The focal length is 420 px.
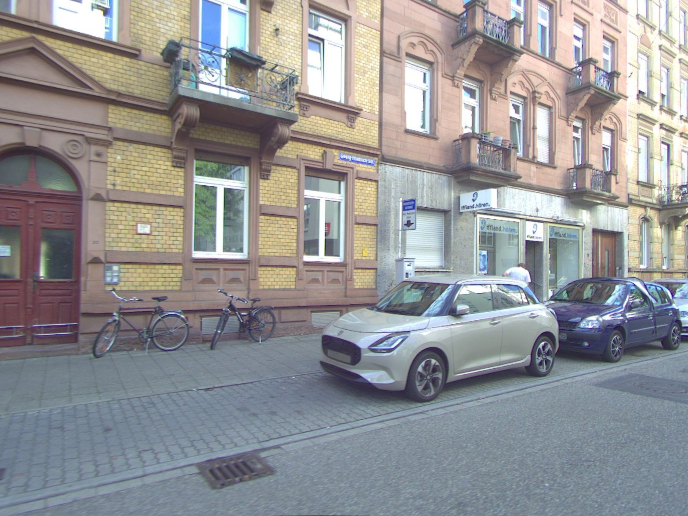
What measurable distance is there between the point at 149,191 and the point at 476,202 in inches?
330

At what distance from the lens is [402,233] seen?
1121 centimetres

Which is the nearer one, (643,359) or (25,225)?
(25,225)

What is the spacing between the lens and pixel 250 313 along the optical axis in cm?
829

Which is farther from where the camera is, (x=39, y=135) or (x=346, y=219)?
(x=346, y=219)

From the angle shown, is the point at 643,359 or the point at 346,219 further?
the point at 346,219

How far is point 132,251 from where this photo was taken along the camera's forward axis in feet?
24.7

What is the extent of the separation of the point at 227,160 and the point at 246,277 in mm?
2394

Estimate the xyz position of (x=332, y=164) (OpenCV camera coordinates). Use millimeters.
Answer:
(-286, -2152, 10094)

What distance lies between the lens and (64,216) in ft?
23.6

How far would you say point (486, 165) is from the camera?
12222mm

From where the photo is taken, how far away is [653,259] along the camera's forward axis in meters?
20.2

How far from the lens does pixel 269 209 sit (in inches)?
360

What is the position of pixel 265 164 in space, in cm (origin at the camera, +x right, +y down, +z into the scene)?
(-169, -193, 903)

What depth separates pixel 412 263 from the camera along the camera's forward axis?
11.8 metres

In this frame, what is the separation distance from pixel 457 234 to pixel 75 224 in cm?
963

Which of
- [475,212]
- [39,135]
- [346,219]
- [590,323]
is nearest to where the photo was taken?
[39,135]

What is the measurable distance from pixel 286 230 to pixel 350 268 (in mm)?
1973

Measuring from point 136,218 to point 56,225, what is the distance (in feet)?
4.22

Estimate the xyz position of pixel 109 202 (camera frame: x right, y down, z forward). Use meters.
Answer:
(-4.19, -0.95, 7.38)

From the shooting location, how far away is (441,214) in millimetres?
12471

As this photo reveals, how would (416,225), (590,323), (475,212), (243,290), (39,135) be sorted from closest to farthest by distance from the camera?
1. (39,135)
2. (590,323)
3. (243,290)
4. (416,225)
5. (475,212)

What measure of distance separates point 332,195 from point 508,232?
7117 millimetres
